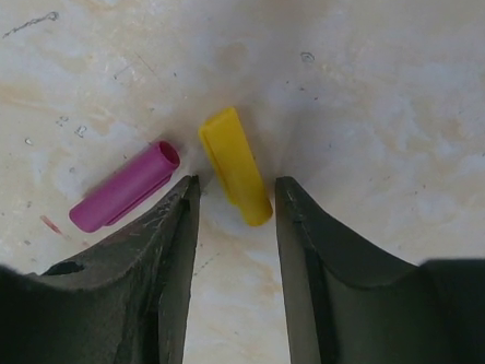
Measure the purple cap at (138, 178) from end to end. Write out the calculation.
Actual span ≈ 4.2 cm
Endpoints: (78, 227), (175, 150)
Span in the image = √((175 − 78)² + (227 − 150)²) = 124 px
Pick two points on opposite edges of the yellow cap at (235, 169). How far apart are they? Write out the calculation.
Actual span ≈ 1.3 cm
Endpoints: (218, 176), (254, 162)
Span in the image = √((254 − 218)² + (176 − 162)²) = 39 px
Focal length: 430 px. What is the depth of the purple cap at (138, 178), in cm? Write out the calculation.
Distance from the camera = focal length × actual span ÷ span in the image = 430 × 4.2 ÷ 124 = 14.6 cm
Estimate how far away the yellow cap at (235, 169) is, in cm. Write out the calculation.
Distance from the camera = focal length × actual span ÷ span in the image = 430 × 1.3 ÷ 39 = 14.3 cm
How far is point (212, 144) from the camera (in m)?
0.137
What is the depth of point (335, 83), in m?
0.136
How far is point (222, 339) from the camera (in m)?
0.182
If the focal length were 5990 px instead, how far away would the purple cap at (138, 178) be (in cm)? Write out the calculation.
Distance from the camera = focal length × actual span ÷ span in the image = 5990 × 4.2 ÷ 124 = 202.9 cm
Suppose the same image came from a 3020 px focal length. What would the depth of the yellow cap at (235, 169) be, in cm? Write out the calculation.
Distance from the camera = focal length × actual span ÷ span in the image = 3020 × 1.3 ÷ 39 = 100.7 cm
